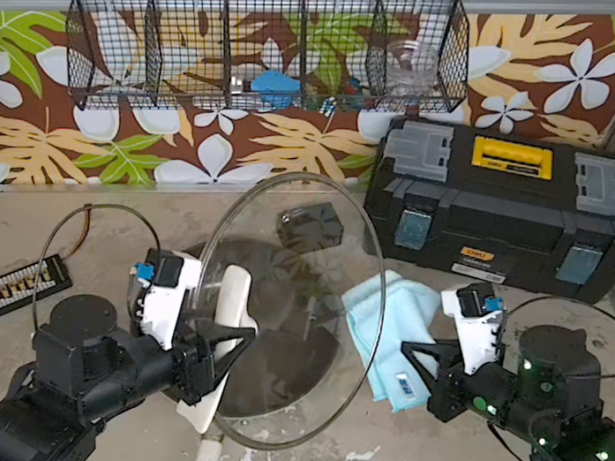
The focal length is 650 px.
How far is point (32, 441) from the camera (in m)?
0.533
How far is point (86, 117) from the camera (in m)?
1.148
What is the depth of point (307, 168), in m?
1.246
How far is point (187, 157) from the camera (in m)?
1.219
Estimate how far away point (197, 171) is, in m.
1.247
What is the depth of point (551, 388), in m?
0.592
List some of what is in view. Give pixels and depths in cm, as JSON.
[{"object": "blue object in basket", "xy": [277, 88], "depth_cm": 96.4}, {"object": "black wire basket", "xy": [201, 36], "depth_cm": 100.3}]
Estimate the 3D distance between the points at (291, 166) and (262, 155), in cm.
6.0
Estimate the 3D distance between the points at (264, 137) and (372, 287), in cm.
48.0
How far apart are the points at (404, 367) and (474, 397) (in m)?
0.306
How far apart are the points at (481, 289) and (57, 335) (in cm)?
43.0
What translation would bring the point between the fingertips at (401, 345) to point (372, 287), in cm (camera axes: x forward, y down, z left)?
1.7, -6.9, 3.2
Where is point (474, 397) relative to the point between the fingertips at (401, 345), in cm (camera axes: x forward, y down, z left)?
-10.0, 4.1, -5.2
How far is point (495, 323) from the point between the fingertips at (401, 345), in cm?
13.5
